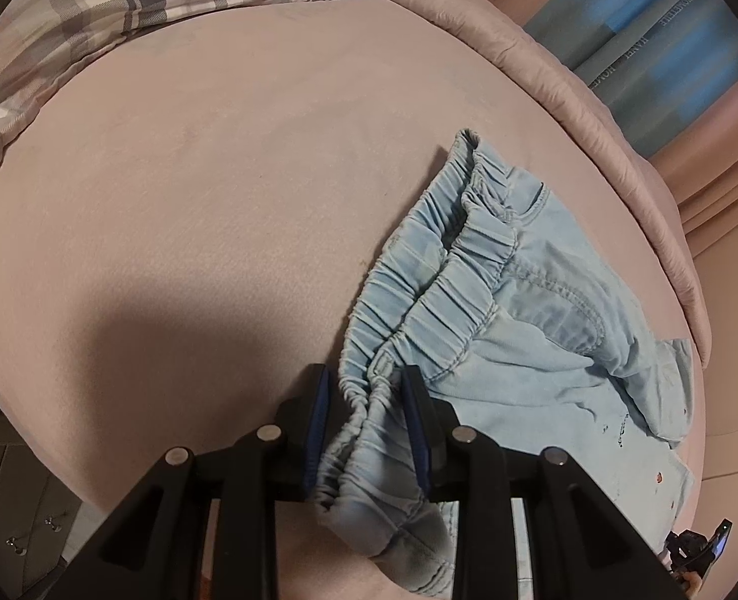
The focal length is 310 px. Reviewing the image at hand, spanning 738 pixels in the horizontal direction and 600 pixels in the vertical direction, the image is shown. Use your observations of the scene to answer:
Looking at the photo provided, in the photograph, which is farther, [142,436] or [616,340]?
[616,340]

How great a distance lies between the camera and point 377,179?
6.35 inches

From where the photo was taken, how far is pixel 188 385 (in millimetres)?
88

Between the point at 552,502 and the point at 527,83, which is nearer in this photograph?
the point at 552,502

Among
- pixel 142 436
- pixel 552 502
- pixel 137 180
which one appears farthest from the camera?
pixel 137 180

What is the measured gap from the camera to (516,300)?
0.491 ft

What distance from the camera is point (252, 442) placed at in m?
0.068

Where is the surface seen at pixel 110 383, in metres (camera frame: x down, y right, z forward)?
(0.028, -0.087, 0.075)

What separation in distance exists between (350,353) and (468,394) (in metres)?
0.056

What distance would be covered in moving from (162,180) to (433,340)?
138 millimetres

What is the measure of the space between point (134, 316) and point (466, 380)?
0.438 ft

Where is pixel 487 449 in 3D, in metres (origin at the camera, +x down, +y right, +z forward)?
(0.037, 0.029, 0.066)

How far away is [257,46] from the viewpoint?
178 mm

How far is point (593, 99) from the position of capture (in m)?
0.760

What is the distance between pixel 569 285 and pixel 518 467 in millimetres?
123

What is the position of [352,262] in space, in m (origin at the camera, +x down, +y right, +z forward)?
(-0.016, -0.007, 0.133)

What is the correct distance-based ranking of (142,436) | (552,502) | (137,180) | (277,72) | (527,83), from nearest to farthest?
(552,502)
(142,436)
(137,180)
(277,72)
(527,83)

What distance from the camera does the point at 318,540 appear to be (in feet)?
0.279

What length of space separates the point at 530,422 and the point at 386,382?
0.089 meters

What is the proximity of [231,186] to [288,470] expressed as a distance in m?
0.116

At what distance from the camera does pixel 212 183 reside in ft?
0.391

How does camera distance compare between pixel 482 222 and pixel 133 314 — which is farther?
pixel 482 222

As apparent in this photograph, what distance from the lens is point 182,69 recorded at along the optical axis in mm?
138
